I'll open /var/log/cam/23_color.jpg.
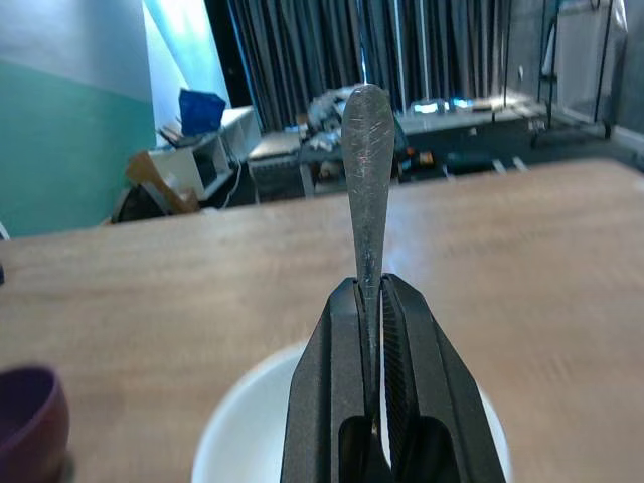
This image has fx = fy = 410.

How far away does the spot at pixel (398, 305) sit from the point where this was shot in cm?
8.7 cm
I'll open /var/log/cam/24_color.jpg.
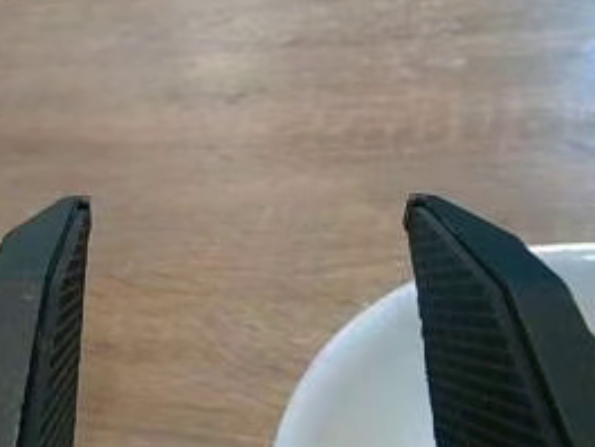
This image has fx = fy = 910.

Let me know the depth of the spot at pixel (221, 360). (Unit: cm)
32.5 cm
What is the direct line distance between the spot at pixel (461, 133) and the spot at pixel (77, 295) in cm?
33.5 cm
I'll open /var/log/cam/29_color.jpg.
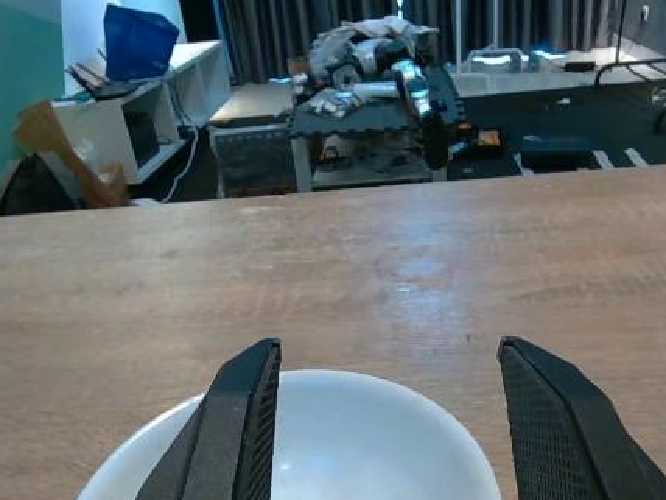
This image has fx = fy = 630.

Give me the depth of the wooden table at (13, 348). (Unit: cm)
41.3 cm
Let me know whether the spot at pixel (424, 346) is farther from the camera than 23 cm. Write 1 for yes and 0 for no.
1
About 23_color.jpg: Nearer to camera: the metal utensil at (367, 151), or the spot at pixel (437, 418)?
the spot at pixel (437, 418)
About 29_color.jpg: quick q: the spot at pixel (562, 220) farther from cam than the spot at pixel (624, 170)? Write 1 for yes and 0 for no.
0
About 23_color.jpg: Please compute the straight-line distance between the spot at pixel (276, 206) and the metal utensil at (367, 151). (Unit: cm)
55.9 cm
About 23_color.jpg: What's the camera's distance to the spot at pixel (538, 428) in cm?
24.2 cm
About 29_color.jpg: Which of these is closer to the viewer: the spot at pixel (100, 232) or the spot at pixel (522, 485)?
the spot at pixel (522, 485)
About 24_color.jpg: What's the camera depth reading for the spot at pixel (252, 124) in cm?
45.3 cm
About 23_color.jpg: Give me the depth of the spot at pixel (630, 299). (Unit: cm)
32.8 cm
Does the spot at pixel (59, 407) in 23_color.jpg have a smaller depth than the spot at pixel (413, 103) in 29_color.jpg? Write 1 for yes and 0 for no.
1
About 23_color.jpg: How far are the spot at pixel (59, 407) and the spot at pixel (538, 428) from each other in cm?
30.3 cm
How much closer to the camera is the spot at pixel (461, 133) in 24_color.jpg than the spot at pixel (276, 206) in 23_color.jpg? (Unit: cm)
25.7 cm
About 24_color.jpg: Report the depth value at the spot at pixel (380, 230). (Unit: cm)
36.9 cm
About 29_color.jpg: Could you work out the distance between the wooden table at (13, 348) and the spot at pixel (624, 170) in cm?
52.9 cm
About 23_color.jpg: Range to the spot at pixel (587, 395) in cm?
25.6 cm
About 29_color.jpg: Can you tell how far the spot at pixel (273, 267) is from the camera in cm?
48.0 cm
